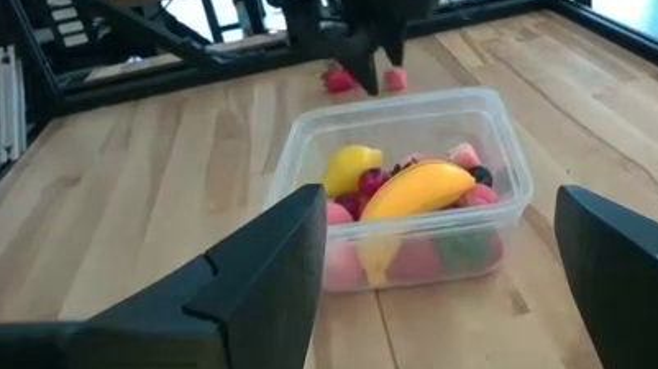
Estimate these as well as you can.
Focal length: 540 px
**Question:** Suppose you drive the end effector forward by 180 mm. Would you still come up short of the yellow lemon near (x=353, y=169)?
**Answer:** yes

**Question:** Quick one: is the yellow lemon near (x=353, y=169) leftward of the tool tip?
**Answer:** yes

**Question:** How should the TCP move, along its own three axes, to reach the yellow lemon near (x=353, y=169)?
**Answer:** 51 mm left, then 128 mm down, then 282 mm forward

